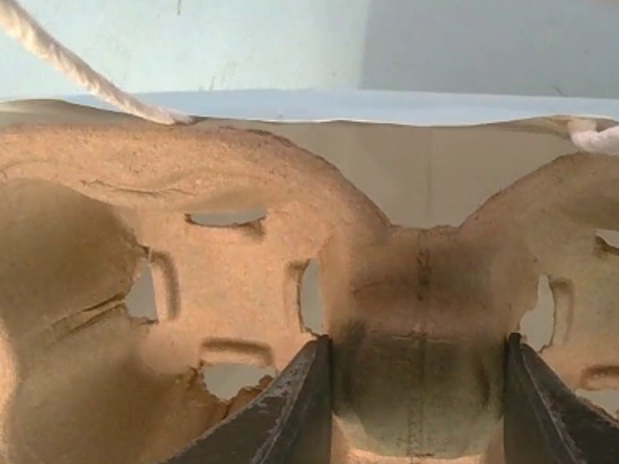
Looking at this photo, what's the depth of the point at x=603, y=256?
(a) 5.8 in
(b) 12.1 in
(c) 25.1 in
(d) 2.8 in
(a) 5.8 in
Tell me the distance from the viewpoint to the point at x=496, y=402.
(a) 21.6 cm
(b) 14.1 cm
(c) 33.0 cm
(b) 14.1 cm
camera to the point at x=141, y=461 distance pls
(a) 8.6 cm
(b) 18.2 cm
(b) 18.2 cm
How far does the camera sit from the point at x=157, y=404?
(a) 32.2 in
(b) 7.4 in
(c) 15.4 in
(b) 7.4 in
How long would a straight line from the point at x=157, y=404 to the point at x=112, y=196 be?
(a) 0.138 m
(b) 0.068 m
(b) 0.068 m
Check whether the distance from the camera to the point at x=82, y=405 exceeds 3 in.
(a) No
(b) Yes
(b) Yes
